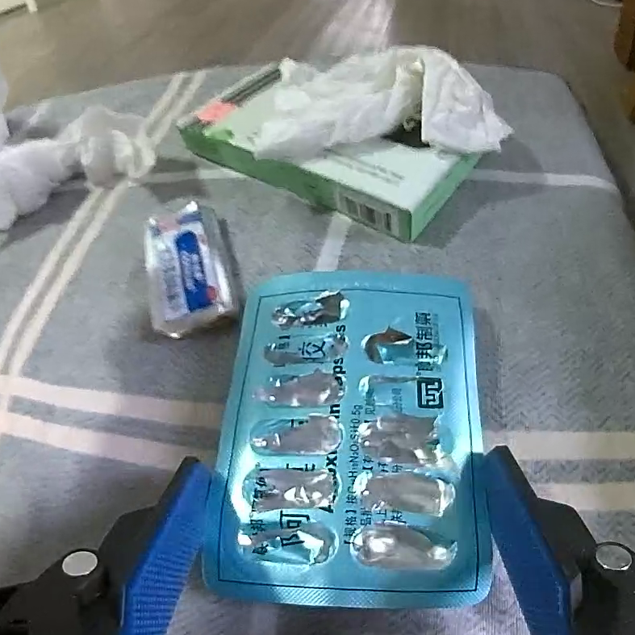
If someone accidentally deleted half the image and the twisted white tissue wad survived, which half went, right or left?
Right
A list of the two items meant to run from left to right was accidentally written right to left. Which item heads that mistaken list, the emptied teal blister pack or the twisted white tissue wad?
The emptied teal blister pack
If fog creeps into the image from the top edge, which of the emptied teal blister pack or the twisted white tissue wad is swallowed first?
The twisted white tissue wad
If the emptied teal blister pack were moved to exactly where the twisted white tissue wad is, would it look smaller in the photo?
Yes
